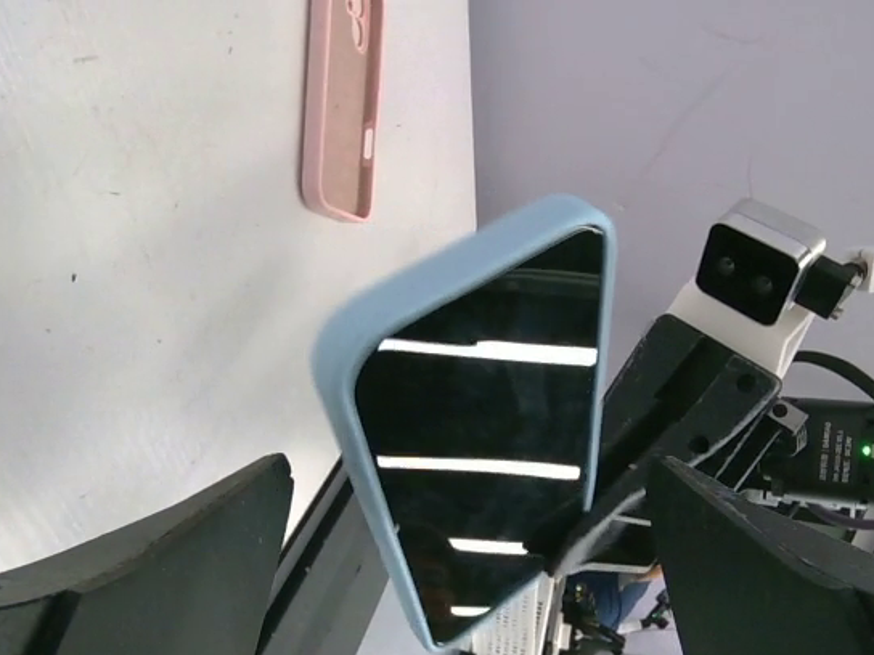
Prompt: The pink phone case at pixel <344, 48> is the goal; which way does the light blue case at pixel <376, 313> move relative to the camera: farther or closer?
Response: farther

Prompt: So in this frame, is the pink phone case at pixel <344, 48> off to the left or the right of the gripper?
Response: left

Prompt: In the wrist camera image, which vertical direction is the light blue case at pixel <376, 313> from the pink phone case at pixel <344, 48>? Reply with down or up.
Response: down

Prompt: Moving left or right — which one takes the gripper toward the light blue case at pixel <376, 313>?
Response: left

